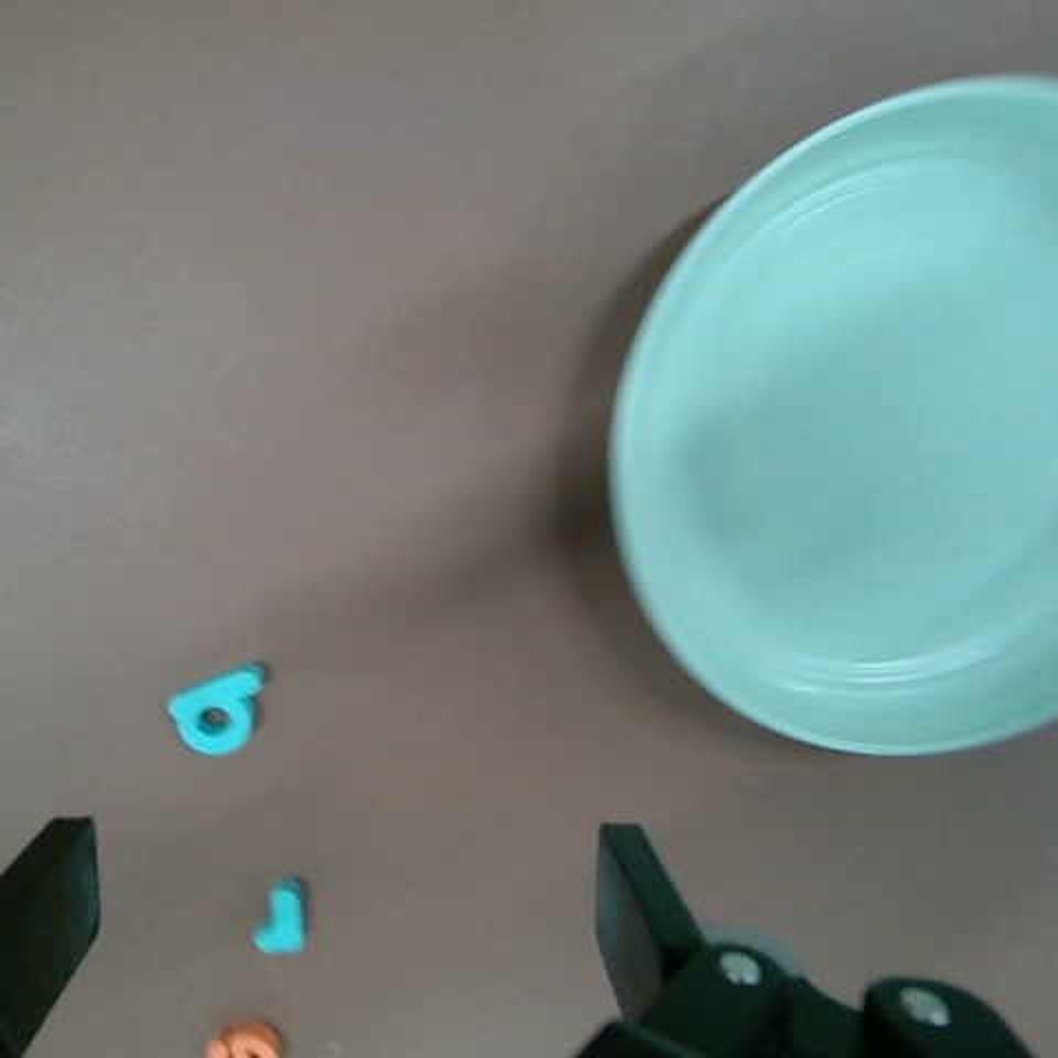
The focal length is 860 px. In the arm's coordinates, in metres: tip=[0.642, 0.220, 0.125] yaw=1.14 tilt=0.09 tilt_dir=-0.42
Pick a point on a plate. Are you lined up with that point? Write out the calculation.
Plate: at (891, 419)
Where the gripper would land: (374, 636)
Gap right in the image ~ 0.167 m
Gap up in the image ~ 0.071 m
Image right, in the arm's axes = (cos(yaw), sin(yaw)) = (cos(1.14), sin(1.14)) = (0.418, 0.909)
Image up, in the arm's axes = (-sin(yaw), cos(yaw)) = (-0.909, 0.418)
Move = gap right * image right + gap up * image up = 0.167 * (0.418, 0.909) + 0.071 * (-0.909, 0.418) = (0.005, 0.181) m
New position = tip + move = (0.642, 0.220) + (0.005, 0.181) = (0.647, 0.401) m
Distance to move = sqrt(0.005**2 + 0.181**2) = 0.181 m
Lined up (within 0.02 m)? 0.181 >= 0.02, so no
